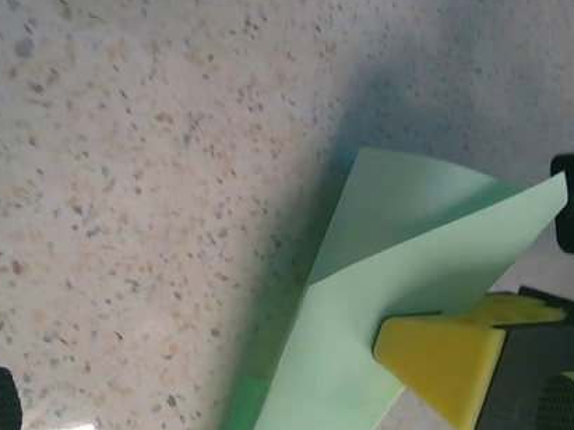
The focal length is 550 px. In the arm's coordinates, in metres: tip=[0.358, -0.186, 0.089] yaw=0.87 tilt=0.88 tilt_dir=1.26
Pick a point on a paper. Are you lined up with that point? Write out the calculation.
Paper: at (426, 232)
Spot straight below the gripper: (59, 287)
Error right in the picture ~ 0.117 m
Error up in the picture ~ 0.001 m
Picture right, in the arm's axes = (cos(yaw), sin(yaw)) = (cos(0.87), sin(0.87)) = (0.645, 0.764)
Picture up, in the arm's axes = (-sin(yaw), cos(yaw)) = (-0.764, 0.645)
Move = error right * picture right + error up * picture up = 0.117 * (0.645, 0.764) + 0.001 * (-0.764, 0.645) = (0.075, 0.090) m
New position = tip + move = (0.358, -0.186) + (0.075, 0.090) = (0.433, -0.096) m
Length of the move = sqrt(0.075**2 + 0.090**2) = 0.117 m
Lined up (within 0.02 m)? 0.117 >= 0.02, so no
